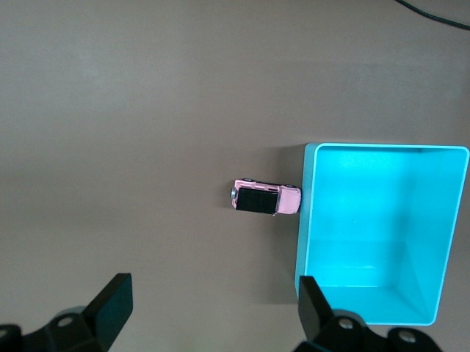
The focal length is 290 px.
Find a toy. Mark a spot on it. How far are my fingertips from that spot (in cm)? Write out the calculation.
Where the fingertips would meet: at (217, 280), depth ≈ 16.4 cm
Toy: at (252, 196), depth ≈ 50.5 cm
Forward = object depth − fingertip depth = 50.5 − 16.4 = 34.1 cm
Right of the fingertips ≈ 3.9 cm
Down from the fingertips ≈ -2.6 cm
Distance = √(forward² + right² + down²) = √(34.1² + 3.9² + (-2.6)²) = 34.4 cm
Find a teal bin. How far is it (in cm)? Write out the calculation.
Position in the image: (379, 209)
Edge pixels: (373, 324), (387, 144)
Size in the image = √((387 − 373)² + (324 − 144)²) = 181 px
Actual size ≈ 32.7 cm
Distance from the camera = focal length × actual size / size in the image = 290 × 32.7 / 181 = 52.4 cm
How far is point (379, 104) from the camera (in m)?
0.516
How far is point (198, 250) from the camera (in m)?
0.573
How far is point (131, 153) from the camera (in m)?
0.529
